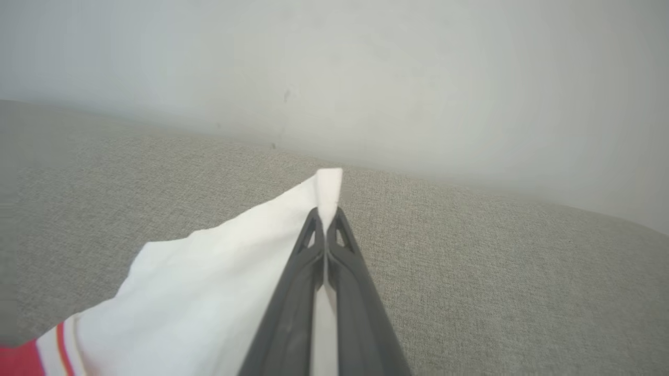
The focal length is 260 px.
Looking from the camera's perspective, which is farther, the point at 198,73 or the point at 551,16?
the point at 198,73

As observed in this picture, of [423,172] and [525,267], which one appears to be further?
[423,172]

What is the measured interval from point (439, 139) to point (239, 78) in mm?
286

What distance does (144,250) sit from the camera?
16.7 centimetres

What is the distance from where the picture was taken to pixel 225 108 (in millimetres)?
380

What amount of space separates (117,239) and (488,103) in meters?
0.390

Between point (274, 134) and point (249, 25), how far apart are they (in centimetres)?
14.2

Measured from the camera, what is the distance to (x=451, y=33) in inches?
10.40

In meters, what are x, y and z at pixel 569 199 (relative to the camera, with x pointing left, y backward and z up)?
(-0.347, -0.369, 0.010)

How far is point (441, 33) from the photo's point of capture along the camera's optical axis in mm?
266

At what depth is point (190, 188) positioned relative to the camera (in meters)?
0.212

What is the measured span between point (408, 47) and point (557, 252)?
0.815ft

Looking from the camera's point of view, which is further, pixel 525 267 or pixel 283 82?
pixel 283 82

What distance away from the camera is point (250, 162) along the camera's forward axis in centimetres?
24.4

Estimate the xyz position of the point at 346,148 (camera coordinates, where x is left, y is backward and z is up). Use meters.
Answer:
(-0.016, -0.388, 0.089)

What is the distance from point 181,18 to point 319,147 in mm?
235

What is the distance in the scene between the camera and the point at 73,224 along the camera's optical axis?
177 millimetres

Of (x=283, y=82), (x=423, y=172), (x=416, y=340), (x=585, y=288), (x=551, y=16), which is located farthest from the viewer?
(x=423, y=172)

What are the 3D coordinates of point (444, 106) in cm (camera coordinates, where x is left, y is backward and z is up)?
(-13.6, -31.8, 12.5)

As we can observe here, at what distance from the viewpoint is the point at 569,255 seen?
0.611 ft

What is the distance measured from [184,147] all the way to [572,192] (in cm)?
50.9

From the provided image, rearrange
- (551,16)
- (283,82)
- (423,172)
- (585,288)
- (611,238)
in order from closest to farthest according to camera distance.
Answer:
(585,288), (611,238), (551,16), (283,82), (423,172)

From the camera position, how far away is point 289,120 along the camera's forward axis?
1.228 ft
